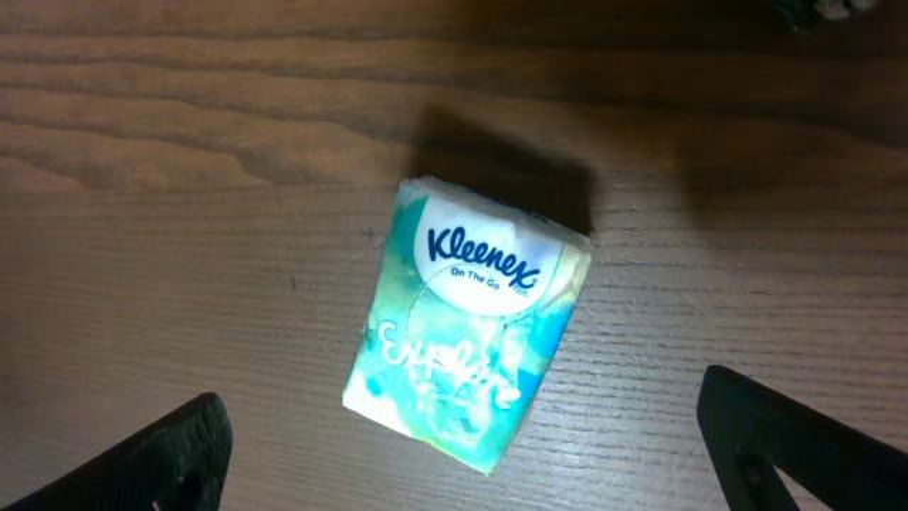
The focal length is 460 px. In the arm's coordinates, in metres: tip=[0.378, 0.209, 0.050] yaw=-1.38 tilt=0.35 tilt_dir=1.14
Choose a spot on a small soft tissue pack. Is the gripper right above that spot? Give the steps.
Small soft tissue pack: at (484, 264)
Going straight down, the gripper lands at: (477, 369)
Error right in the image ≈ 0.001 m
Error up in the image ≈ 0.027 m
Image right, in the arm's axes = (cos(yaw), sin(yaw)) = (cos(-1.38), sin(-1.38)) = (0.190, -0.982)
Image up, in the arm's axes = (-sin(yaw), cos(yaw)) = (0.982, 0.190)
Move = error right * image right + error up * image up = 0.001 * (0.190, -0.982) + 0.027 * (0.982, 0.190) = (0.027, 0.004) m
Target = tip + move = (0.378, 0.209) + (0.027, 0.004) = (0.405, 0.213) m
Distance to move = sqrt(0.027^2 + 0.004^2) = 0.027 m
Lined up (within 0.02 m)? 0.027 >= 0.02, so no
